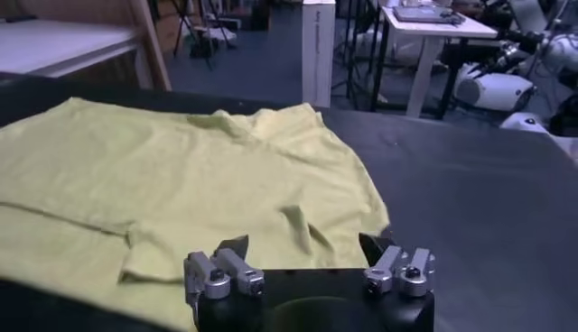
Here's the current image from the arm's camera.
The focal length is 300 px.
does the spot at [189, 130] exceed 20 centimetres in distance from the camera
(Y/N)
Y

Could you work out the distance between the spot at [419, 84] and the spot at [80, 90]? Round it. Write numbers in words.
one hundred twenty-six centimetres

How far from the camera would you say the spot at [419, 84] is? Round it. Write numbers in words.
one hundred thirty-three centimetres

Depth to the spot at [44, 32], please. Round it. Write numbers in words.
one hundred nine centimetres

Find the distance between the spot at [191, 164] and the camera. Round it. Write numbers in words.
forty centimetres

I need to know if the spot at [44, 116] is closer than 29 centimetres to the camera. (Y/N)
N

